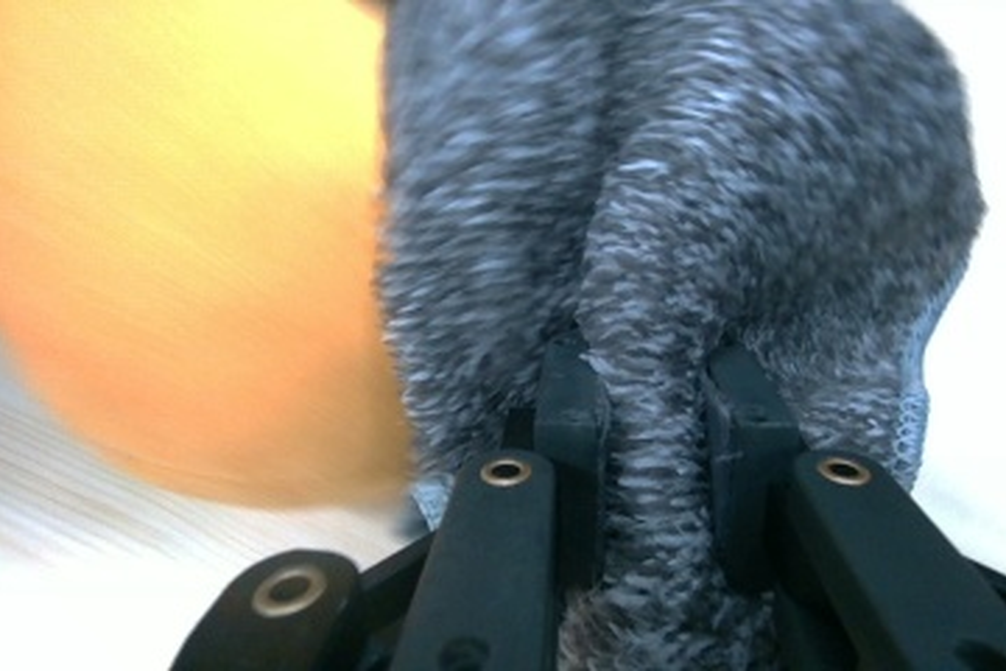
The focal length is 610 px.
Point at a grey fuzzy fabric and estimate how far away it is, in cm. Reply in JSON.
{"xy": [683, 183], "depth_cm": 8.5}
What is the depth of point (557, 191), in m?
0.090
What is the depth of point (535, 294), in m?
0.094
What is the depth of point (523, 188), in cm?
8.9
